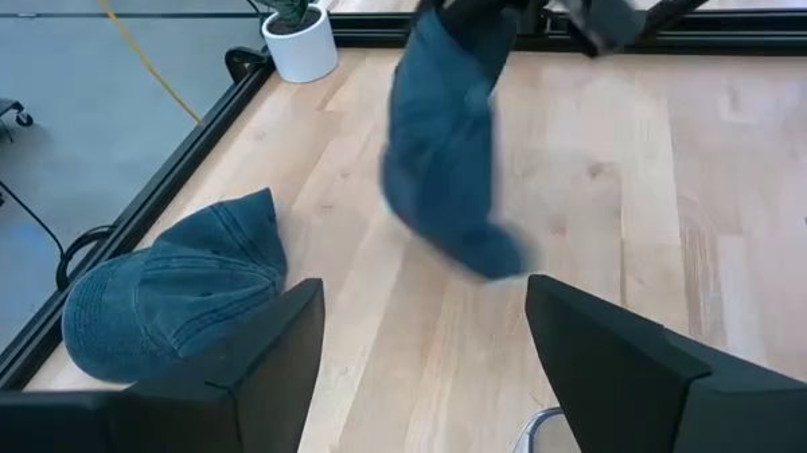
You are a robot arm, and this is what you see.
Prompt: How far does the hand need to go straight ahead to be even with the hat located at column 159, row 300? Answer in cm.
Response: 21.5 centimeters

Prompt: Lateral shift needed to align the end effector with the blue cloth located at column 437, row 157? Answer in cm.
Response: 2.4 centimeters to the right

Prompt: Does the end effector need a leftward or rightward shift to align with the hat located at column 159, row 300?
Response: left

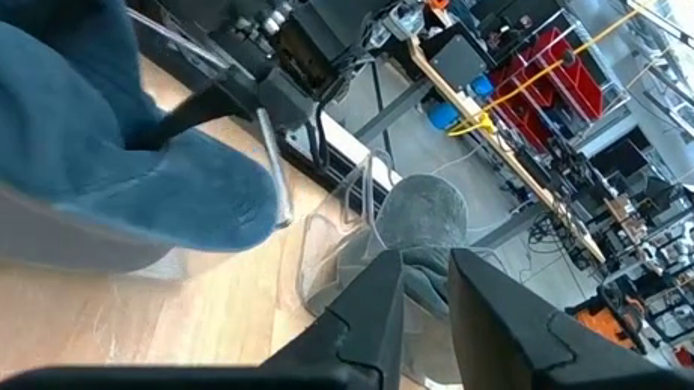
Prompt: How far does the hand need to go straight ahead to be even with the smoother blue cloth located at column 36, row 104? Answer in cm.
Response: 11.4 centimeters

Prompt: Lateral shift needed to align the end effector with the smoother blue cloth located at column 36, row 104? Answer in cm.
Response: 16.0 centimeters to the left

